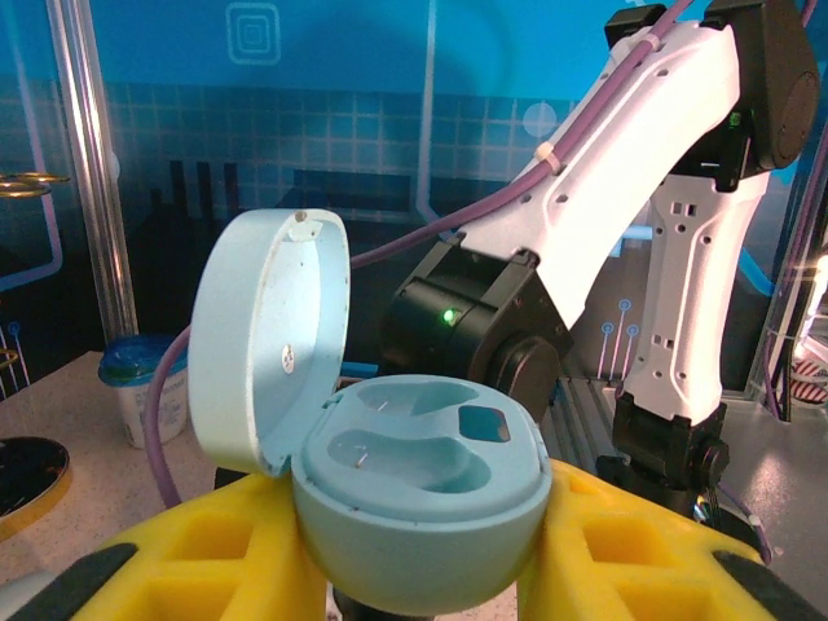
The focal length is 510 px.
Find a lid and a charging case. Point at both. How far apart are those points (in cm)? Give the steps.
Lid: pixel (239, 369), depth ≈ 6.0 cm
Charging case: pixel (421, 472), depth ≈ 7.4 cm
Gap across the image ≈ 2.8 cm
Depth gap = 7.4 - 6.0 = 1.4 cm
Straight-line distance = √(gap across the image² + depth gap²) = √(2.8² + 1.4²) = 3.1 cm
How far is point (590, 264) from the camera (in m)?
0.249
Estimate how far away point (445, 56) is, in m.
0.663
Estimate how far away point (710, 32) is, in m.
0.260
